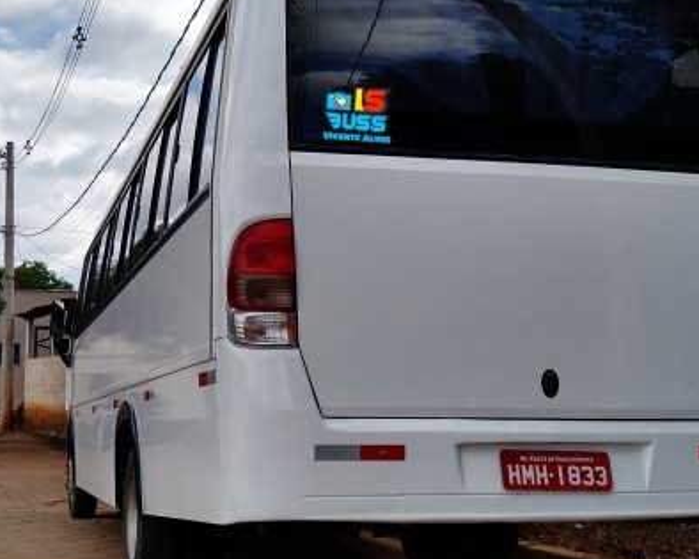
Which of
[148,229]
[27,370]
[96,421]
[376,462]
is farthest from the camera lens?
[27,370]

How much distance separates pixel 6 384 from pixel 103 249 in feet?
92.0

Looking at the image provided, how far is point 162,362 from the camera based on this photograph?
5.67 m

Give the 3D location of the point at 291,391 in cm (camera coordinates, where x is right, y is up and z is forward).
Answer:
(-20, -38, 403)

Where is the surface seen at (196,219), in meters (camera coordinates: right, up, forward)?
(-0.65, 0.26, 4.94)

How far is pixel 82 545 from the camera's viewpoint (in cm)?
911

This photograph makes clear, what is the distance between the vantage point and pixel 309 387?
404 cm

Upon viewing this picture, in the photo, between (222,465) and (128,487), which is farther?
(128,487)

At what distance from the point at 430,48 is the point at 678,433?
1.73 metres

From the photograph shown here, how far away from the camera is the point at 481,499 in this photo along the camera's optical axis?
4118 millimetres

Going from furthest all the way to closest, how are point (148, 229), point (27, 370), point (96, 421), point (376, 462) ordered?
point (27, 370) > point (96, 421) > point (148, 229) > point (376, 462)

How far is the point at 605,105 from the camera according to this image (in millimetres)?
4589

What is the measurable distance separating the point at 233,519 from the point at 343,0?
1.98 m

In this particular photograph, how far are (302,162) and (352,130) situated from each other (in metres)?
0.24

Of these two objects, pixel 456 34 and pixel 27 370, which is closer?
pixel 456 34

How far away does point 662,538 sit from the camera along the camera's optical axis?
6.53 m

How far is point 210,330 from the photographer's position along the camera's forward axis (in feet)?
14.7

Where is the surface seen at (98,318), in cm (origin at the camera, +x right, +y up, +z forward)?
(-201, -31, 934)

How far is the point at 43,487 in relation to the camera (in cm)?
1660

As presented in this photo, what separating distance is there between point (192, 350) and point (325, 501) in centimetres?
113

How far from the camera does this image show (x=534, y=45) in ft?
15.0

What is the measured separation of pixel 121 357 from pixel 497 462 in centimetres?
388

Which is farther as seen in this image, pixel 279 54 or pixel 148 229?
pixel 148 229
